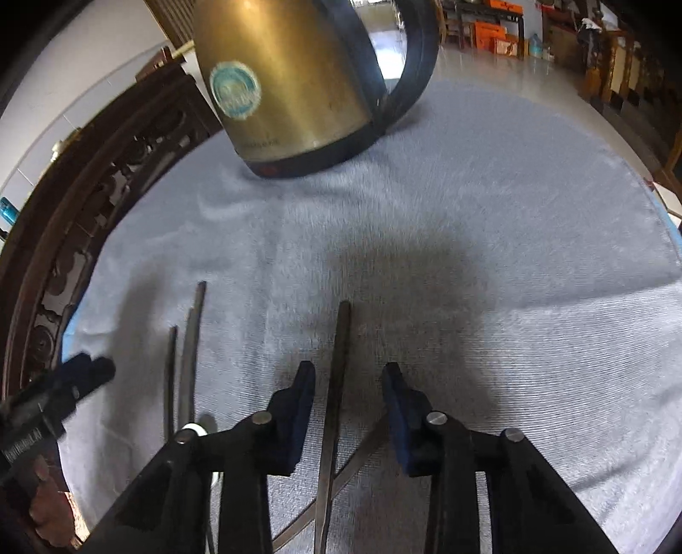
How far from pixel 495,419 is pixel 255,121? [mm] Answer: 243mm
Which is the more faraway one, pixel 396,90 or pixel 327,454? Answer: pixel 396,90
Out of pixel 417,204 and pixel 495,419, which one is the farther away? Answer: pixel 417,204
What depth would a depth sensor at the camera report for pixel 343,496? [mm] Answer: 105mm
Give me the range from the camera to pixel 255,121. [mm] Answer: 154mm
Could you work out the distance between pixel 327,454 and pixel 343,496? [mm] Answer: 24mm
